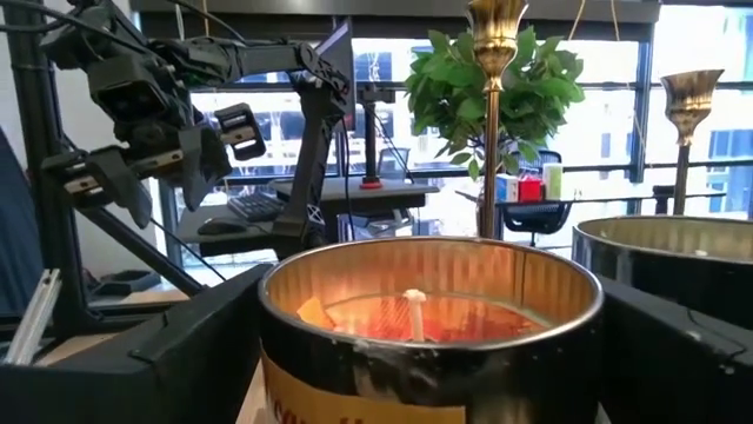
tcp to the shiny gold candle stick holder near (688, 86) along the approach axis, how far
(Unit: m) Around 0.141 meters forward.
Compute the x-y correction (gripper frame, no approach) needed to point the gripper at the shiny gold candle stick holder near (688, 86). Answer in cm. Move 17.1 centimeters to the right and 4.7 centimeters up.
